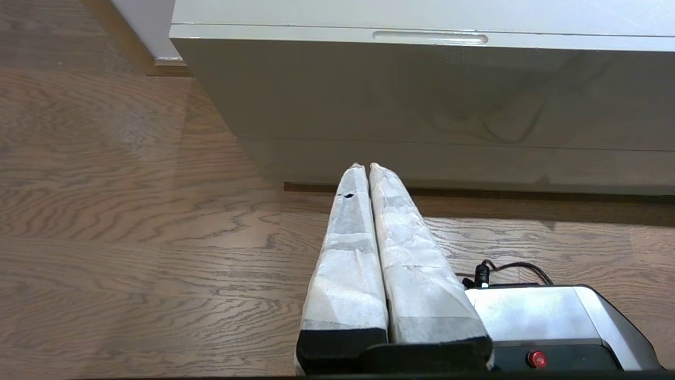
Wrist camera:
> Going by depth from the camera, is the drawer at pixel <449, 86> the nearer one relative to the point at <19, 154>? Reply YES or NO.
YES
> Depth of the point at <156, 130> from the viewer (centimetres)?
102.0 centimetres
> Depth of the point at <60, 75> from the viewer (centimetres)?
108.5 centimetres
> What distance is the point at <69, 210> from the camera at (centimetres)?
96.0 centimetres
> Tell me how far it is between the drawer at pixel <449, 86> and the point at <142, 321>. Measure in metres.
0.896 metres
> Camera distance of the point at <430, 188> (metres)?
0.966 metres
